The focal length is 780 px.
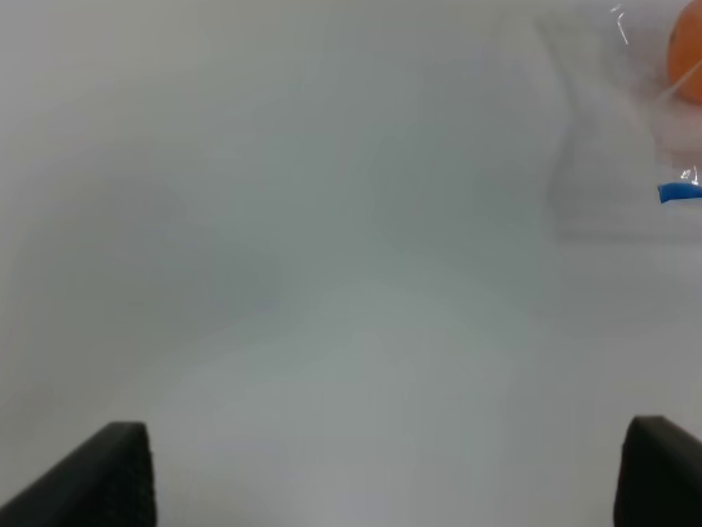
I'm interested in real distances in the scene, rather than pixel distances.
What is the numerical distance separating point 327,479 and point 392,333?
0.075 metres

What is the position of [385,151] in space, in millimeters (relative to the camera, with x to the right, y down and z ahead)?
(18, -59, 415)

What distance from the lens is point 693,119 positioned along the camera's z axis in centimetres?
42.0

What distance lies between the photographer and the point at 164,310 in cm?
38.2

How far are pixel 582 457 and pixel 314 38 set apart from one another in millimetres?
266

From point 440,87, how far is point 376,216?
0.288ft

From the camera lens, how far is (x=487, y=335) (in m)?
0.372

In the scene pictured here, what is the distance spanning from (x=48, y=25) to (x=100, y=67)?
4.3 centimetres

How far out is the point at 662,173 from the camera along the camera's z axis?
41.0 centimetres

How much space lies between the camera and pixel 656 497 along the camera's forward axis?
0.107 meters

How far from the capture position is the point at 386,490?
0.343 m

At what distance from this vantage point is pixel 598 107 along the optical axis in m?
0.427

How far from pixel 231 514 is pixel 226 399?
0.169 ft

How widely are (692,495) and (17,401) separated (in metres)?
0.332

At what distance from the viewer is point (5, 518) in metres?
0.092

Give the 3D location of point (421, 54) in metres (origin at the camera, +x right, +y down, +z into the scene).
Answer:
(0.039, -0.117, 0.442)

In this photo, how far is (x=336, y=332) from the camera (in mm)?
375

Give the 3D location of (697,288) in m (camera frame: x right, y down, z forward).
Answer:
(0.169, 0.012, 0.380)
